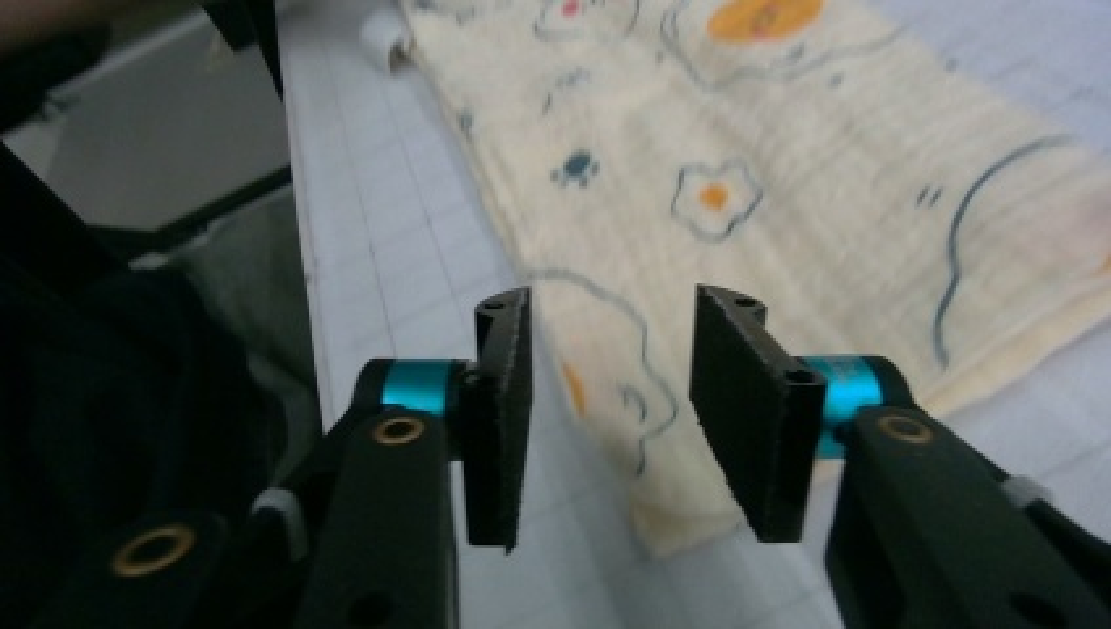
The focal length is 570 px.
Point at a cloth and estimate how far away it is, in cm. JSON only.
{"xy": [742, 145], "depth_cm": 18.9}
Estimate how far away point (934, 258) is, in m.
0.148
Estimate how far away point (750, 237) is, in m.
0.167
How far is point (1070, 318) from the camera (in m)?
0.130
